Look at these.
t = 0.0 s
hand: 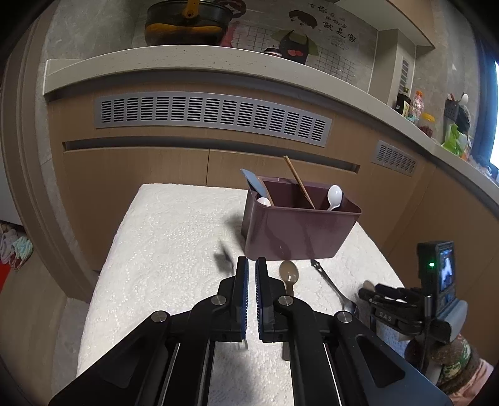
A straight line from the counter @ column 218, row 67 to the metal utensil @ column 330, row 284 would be 45.0 cm long.
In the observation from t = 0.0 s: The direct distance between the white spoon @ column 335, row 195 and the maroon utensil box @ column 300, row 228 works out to 11.3 cm.
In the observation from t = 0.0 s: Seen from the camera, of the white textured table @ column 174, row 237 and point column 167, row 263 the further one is the white textured table @ column 174, row 237.
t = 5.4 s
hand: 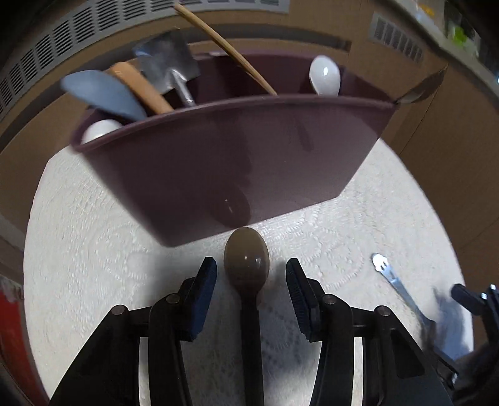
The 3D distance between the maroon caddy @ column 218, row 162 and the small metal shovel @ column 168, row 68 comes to 7.7 cm.
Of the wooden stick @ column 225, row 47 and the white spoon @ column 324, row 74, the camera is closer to the wooden stick.
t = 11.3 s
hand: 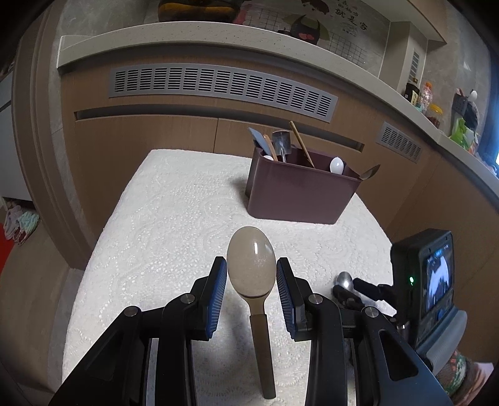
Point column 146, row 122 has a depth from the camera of 39.6 cm.
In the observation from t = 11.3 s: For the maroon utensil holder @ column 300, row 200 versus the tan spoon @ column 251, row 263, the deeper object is the maroon utensil holder.
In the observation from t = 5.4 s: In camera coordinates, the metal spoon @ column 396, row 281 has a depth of 13.0 cm.
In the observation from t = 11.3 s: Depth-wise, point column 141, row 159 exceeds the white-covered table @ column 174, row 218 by 18.7 cm.
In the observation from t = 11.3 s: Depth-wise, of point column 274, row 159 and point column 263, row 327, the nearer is point column 263, row 327.
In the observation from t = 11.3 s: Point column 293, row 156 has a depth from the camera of 32.5 cm.
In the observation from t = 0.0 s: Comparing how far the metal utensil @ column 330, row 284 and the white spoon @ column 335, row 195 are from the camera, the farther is the white spoon.
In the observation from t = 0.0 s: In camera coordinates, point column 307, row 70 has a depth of 32.3 cm.
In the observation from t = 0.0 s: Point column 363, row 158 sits 49.7 cm from the camera.
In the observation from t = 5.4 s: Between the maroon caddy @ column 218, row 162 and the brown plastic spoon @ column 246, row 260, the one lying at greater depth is the brown plastic spoon.
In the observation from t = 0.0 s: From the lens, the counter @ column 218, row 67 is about 30.1 cm away.
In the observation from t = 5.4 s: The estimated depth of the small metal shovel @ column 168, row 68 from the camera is 8.8 cm.
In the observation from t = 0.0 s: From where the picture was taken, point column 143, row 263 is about 24.4 cm away.
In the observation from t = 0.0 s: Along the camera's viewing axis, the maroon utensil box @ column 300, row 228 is 27.0 cm out.
